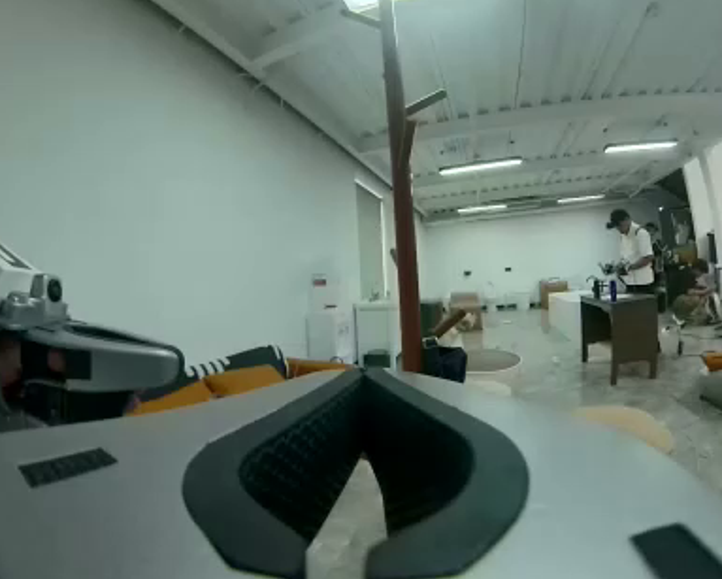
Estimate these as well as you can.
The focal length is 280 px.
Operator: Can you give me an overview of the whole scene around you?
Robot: I'm in a large room with white walls, a shiny pale floor and strip lights on a ribbed white ceiling. A brown wooden post with short branches rises just beyond my gripper, with orange cushions to its left and cardboard boxes towards the back wall. On the right, a person in a white top and dark cap stands by a dark desk, and other people are near the right-hand side.
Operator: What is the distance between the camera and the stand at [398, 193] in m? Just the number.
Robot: 0.42
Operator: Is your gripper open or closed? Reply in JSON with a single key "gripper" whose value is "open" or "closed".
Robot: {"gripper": "open"}
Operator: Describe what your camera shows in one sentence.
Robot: Past the gripper in the foreground is a bright indoor room with white walls, a tall brown wooden post with short branches, a dark desk and a few people off to the right.
